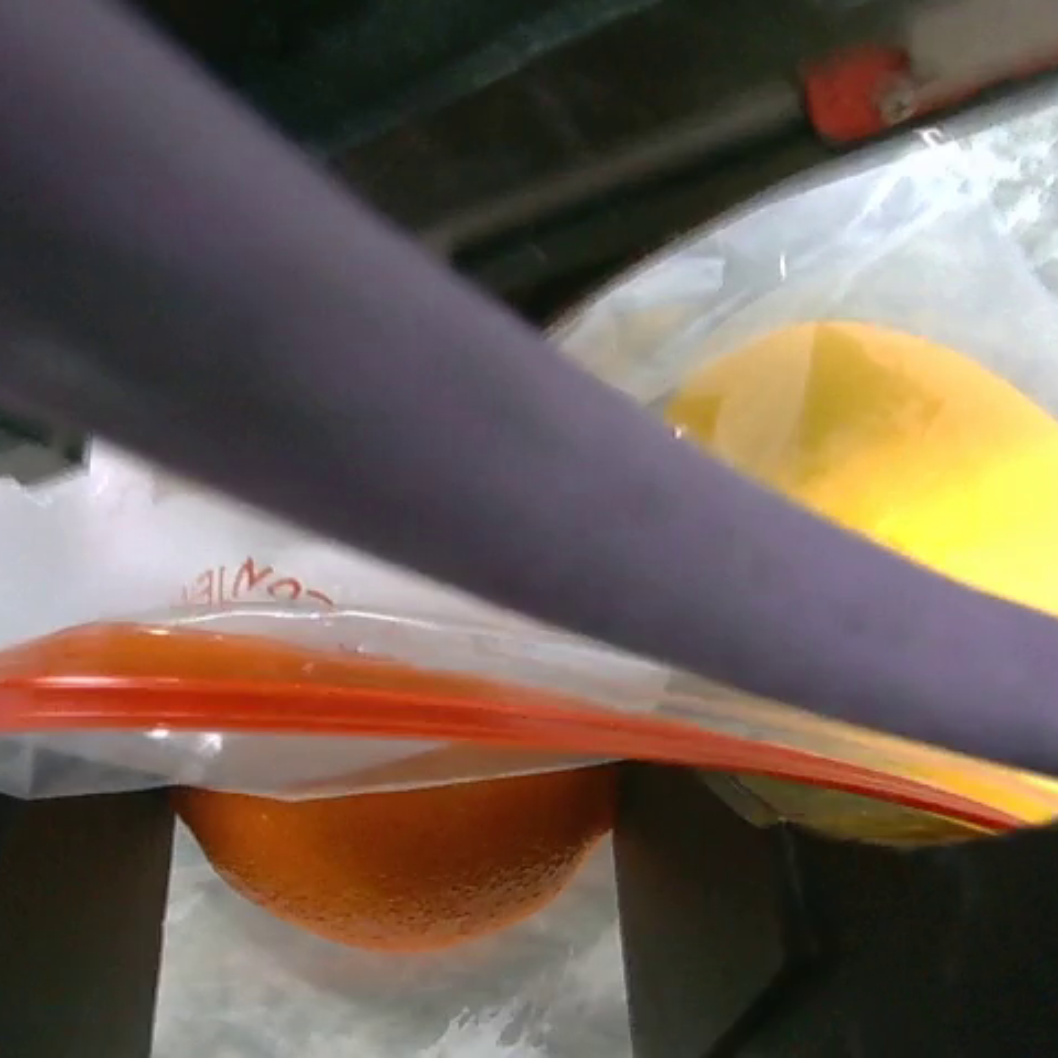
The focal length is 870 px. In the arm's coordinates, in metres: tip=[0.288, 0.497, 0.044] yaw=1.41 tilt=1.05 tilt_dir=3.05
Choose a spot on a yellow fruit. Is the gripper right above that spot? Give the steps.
Yellow fruit: pixel (900, 463)
Going straight down, the gripper lands at: (426, 637)
Gap right in the picture ≈ 0.075 m
Gap up in the picture ≈ 0.022 m
Picture right, in the arm's axes = (cos(yaw), sin(yaw)) = (cos(1.41), sin(1.41)) = (0.160, 0.987)
Picture up, in the arm's axes = (-sin(yaw), cos(yaw)) = (-0.987, 0.160)
Move = gap right * picture right + gap up * picture up = 0.075 * (0.160, 0.987) + 0.022 * (-0.987, 0.160) = (-0.010, 0.078) m
Goal = tip + move = (0.288, 0.497) + (-0.010, 0.078) = (0.278, 0.575) m
Distance to move = sqrt((-0.010)^2 + 0.078^2) = 0.079 m
Lined up (within 0.02 m)? 0.079 >= 0.02, so no
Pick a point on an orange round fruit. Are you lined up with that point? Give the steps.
Orange round fruit: pixel (395, 849)
Going straight down, the gripper lands at: (426, 637)
Gap right in the picture ≈ 0.003 m
Gap up in the picture ≈ -0.031 m
Picture right, in the arm's axes = (cos(yaw), sin(yaw)) = (cos(1.41), sin(1.41)) = (0.160, 0.987)
Picture up, in the arm's axes = (-sin(yaw), cos(yaw)) = (-0.987, 0.160)
Move = gap right * picture right + gap up * picture up = 0.003 * (0.160, 0.987) + (-0.031) * (-0.987, 0.160) = (0.031, -0.002) m
Goal = tip + move = (0.288, 0.497) + (0.031, -0.002) = (0.319, 0.495) m
Distance to move = sqrt(0.031^2 + (-0.002)^2) = 0.031 m
Lined up (within 0.02 m)? 0.031 >= 0.02, so no
